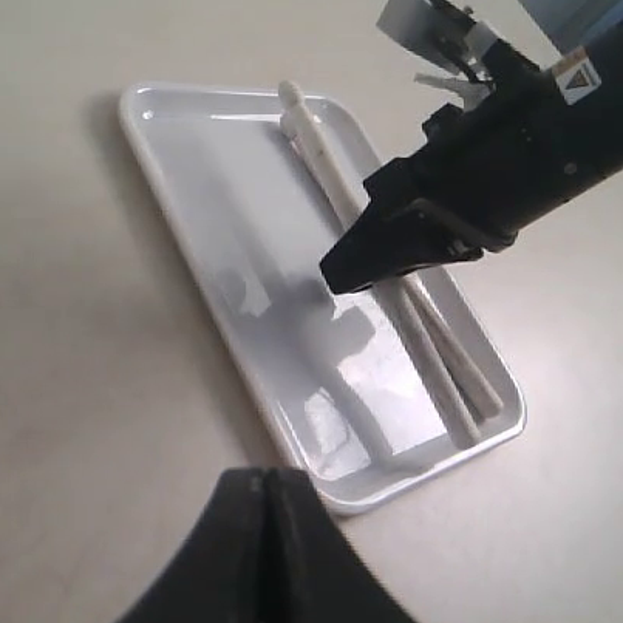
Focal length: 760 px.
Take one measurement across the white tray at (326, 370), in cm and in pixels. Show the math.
True span ≈ 26.4 cm
Edge pixels: (234, 90), (429, 478)
Span in the image = sqrt((429 - 234)^2 + (478 - 90)^2) = 434 px
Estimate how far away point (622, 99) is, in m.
0.281
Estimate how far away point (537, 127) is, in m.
0.304
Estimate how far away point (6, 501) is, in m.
0.285
